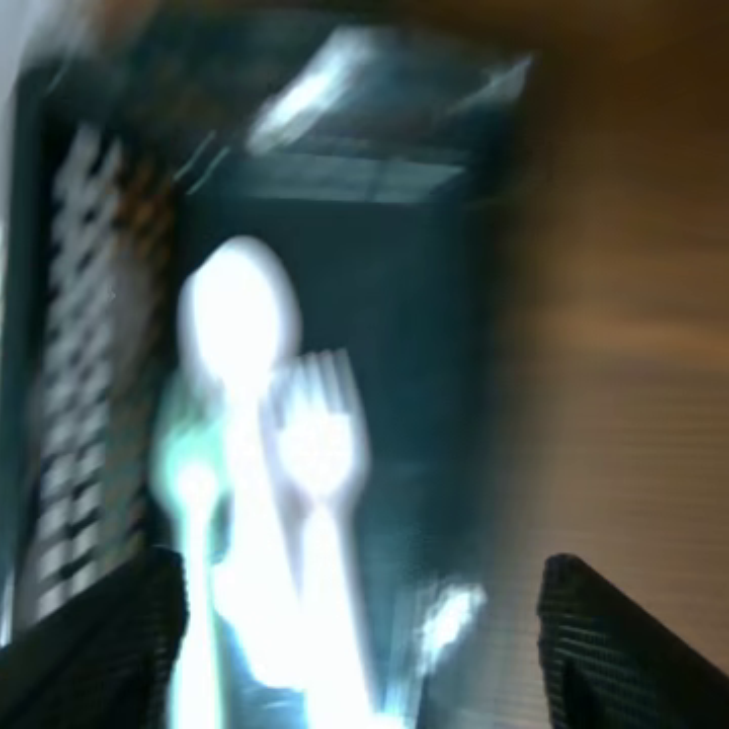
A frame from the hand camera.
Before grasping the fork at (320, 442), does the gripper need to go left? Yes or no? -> Yes.
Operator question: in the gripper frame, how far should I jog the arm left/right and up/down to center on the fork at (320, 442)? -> Left 1.6 centimetres; down 6.3 centimetres.
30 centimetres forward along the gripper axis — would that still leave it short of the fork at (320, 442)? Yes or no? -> No.
